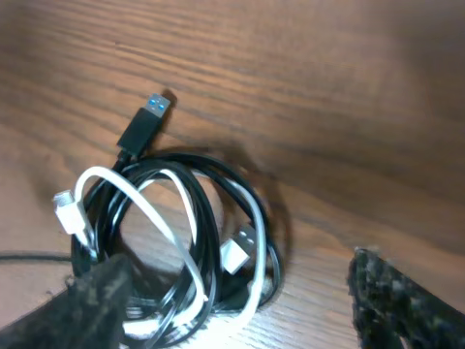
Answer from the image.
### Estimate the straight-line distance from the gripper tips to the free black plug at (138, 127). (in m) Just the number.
0.128

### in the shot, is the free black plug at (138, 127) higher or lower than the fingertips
higher

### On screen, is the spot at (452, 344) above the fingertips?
no

